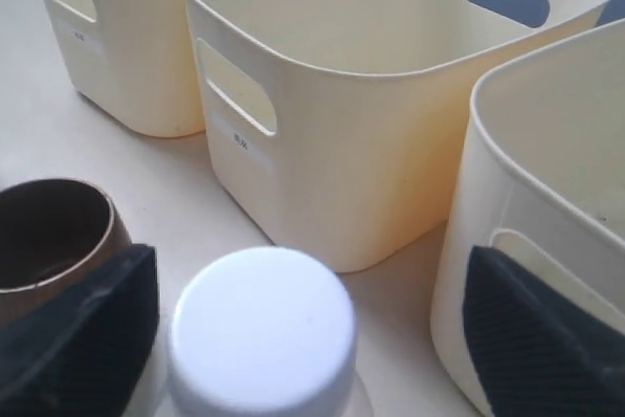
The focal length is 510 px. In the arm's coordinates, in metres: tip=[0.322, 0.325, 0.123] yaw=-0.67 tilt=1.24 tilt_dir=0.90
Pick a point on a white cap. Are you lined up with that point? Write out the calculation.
White cap: at (262, 328)
Where the gripper would land if lowered straight down: (315, 280)
Offset right in the image ≈ -0.011 m
Offset up in the image ≈ -0.017 m
Image right, in the arm's axes = (cos(yaw), sin(yaw)) = (cos(-0.67), sin(-0.67)) = (0.784, -0.621)
Image up, in the arm's axes = (-sin(yaw), cos(yaw)) = (0.621, 0.784)
Move = offset right * image right + offset up * image up = -0.011 * (0.784, -0.621) + (-0.017) * (0.621, 0.784) = (-0.019, -0.006) m
Goal = tip + move = (0.322, 0.325) + (-0.019, -0.006) = (0.303, 0.319) m
Length of the move = sqrt((-0.019)^2 + (-0.006)^2) = 0.01992 m
Lined up (within 0.02 m)? 0.01992 < 0.02, so yes
